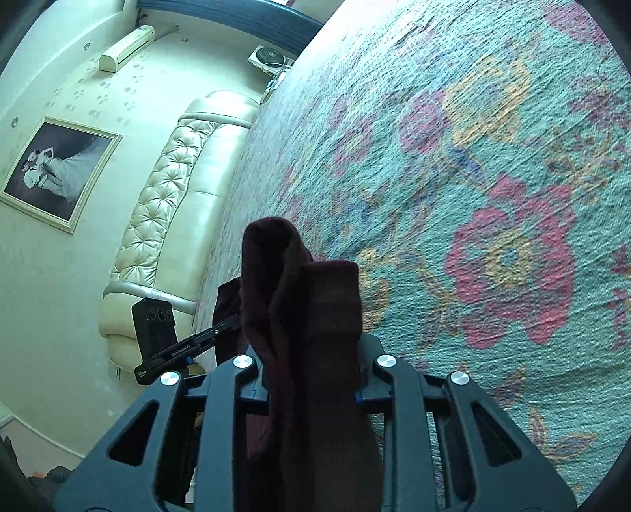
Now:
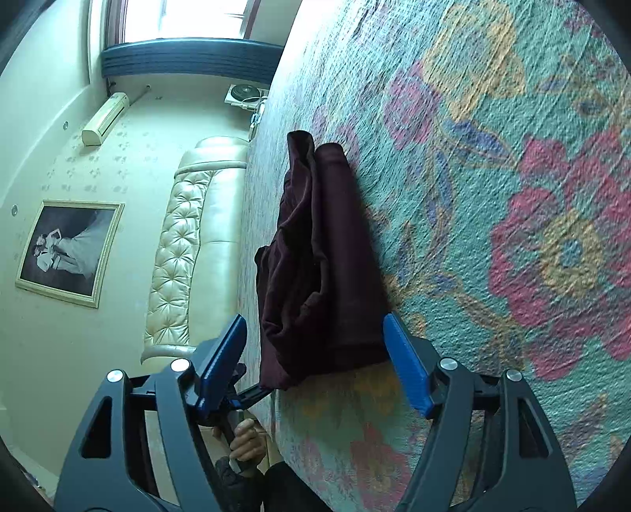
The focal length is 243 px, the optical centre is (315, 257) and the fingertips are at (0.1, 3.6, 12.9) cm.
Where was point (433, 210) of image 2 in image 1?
[418, 205]
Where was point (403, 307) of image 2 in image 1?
[373, 273]
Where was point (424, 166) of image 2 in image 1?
[420, 171]
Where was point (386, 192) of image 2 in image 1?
[382, 181]
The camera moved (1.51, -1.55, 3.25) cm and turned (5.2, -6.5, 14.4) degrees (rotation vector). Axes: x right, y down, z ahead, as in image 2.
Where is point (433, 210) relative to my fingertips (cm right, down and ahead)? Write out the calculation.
Same point in image 1: (418, 205)
Lens distortion: too large to triangulate
Depth by eye ≈ 11.5 cm
Right of the camera ≈ 6.1 cm
Down from the camera ≈ -2.5 cm
Offset = (right, down, depth) - fingertips = (6.1, -2.5, 11.5) - (0.1, 3.6, 12.9) = (6.0, -6.1, -1.4) cm
If I closed now, would that point be between the fingertips? no
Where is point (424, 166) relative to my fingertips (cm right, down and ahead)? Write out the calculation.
Same point in image 1: (420, 171)
Lens distortion: too large to triangulate
Depth by eye ≈ 12.0 cm
Right of the camera ≈ 6.1 cm
Down from the camera ≈ -5.1 cm
Offset = (right, down, depth) - fingertips = (6.1, -5.1, 12.0) - (0.1, 3.6, 12.9) = (6.0, -8.7, -0.9) cm
If I closed now, would that point be between the fingertips? no
